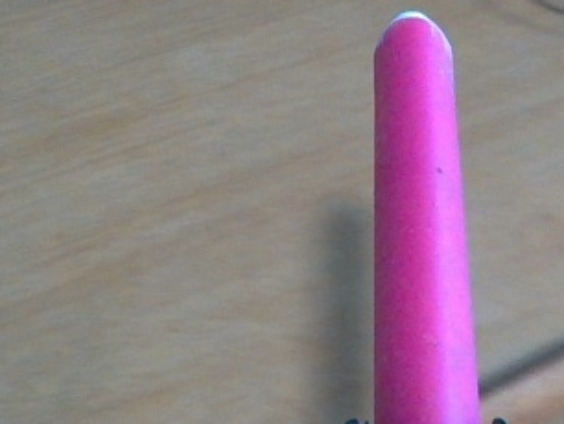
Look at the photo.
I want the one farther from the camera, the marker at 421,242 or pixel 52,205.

I think pixel 52,205.

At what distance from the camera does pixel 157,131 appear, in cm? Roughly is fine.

26cm from the camera.

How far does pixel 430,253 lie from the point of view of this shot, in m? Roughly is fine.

Estimated at 0.12m.

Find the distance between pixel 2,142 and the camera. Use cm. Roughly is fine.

That's 26cm.

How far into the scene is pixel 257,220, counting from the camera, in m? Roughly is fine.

Somewhere near 0.23m.

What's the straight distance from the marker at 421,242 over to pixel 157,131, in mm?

Looks like 156mm.

